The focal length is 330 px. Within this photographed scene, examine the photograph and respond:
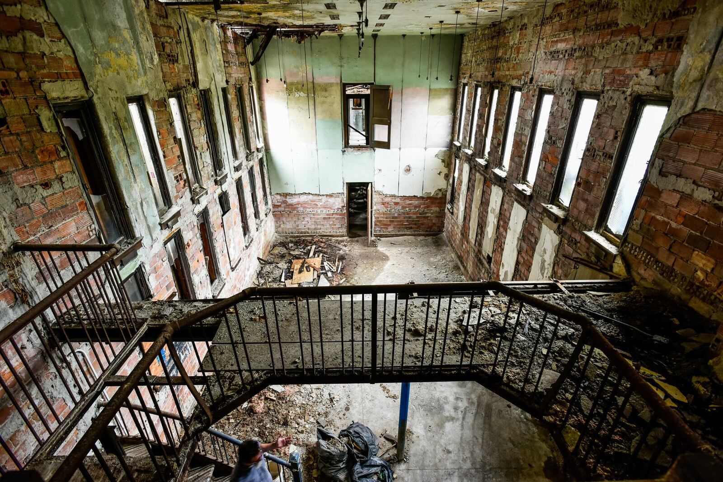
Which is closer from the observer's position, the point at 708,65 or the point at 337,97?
the point at 708,65

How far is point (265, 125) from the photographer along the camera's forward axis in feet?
30.6

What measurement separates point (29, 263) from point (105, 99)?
1907mm

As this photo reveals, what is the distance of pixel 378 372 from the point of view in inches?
116

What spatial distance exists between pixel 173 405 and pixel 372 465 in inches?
112

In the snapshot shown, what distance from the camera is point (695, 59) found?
103 inches

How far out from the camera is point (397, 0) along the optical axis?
463 cm

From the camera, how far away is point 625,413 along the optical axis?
2.37 m

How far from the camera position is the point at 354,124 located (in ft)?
42.7

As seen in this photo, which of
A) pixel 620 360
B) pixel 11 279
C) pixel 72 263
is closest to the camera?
pixel 620 360

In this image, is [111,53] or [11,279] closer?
[11,279]

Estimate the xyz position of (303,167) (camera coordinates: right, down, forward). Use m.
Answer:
(-1.72, -2.17, 9.78)

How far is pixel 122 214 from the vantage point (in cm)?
380

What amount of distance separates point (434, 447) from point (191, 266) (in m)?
4.44

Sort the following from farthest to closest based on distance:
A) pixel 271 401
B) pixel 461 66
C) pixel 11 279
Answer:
pixel 461 66
pixel 271 401
pixel 11 279

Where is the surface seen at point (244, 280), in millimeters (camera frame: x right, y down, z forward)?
(-2740, 913, 7672)

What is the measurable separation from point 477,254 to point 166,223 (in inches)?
242

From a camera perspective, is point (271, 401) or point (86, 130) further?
point (271, 401)

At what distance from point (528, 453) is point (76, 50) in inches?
265

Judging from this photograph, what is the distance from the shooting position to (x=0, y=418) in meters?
2.41

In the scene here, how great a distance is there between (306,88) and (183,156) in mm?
4970

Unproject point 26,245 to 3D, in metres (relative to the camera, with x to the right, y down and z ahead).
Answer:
(-2.57, 0.04, 2.53)

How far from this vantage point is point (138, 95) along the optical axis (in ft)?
13.4
